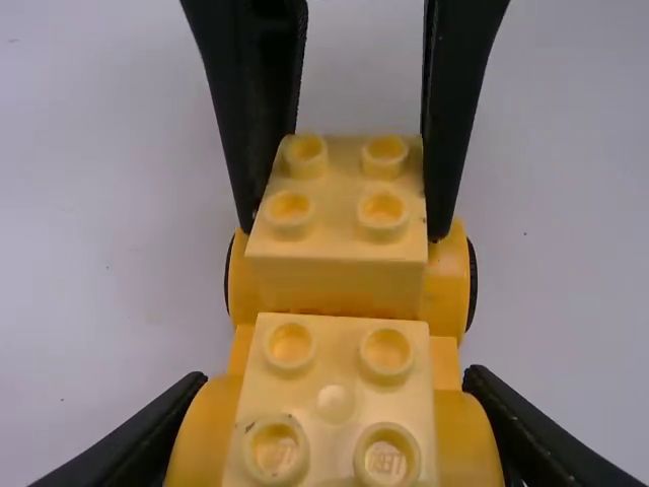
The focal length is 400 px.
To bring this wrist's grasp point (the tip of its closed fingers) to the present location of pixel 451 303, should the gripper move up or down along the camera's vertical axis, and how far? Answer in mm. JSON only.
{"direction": "up", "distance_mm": 22}

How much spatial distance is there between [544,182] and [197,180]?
0.13m

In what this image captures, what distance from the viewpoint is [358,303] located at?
77mm

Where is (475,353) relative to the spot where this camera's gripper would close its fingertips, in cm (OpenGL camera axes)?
(3.9, 0.5, -1.6)

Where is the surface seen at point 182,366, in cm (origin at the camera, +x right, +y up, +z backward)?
(-4.2, -3.3, -11.0)

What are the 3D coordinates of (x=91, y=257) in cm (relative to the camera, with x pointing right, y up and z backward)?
(-8.2, -0.3, -13.4)

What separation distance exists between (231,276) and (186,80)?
0.494 feet

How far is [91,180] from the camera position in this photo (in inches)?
6.18

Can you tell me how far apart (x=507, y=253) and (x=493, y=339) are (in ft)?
0.11

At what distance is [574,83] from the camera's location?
189 millimetres

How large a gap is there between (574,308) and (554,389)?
2.7cm

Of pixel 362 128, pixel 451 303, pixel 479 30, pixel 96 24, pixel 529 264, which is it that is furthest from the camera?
pixel 96 24

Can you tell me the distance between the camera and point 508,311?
11.8cm

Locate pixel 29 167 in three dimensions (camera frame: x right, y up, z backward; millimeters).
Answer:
(-126, 33, -162)

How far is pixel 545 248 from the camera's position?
13.1cm

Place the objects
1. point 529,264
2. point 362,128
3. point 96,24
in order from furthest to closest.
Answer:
point 96,24, point 362,128, point 529,264

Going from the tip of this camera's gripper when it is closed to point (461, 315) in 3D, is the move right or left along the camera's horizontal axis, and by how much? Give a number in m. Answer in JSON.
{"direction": "right", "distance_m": 0.029}

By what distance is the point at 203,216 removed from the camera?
0.471 ft

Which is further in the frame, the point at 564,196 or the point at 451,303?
the point at 564,196

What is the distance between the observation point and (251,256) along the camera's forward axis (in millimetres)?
73

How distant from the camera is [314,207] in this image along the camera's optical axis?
0.244 feet

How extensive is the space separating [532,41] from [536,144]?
0.297ft

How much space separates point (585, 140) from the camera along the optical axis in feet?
0.54

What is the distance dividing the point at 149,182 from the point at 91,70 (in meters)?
0.10

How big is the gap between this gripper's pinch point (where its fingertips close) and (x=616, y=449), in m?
0.07

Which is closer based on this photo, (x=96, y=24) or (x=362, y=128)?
(x=362, y=128)

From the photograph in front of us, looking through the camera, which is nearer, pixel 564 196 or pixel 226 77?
pixel 226 77
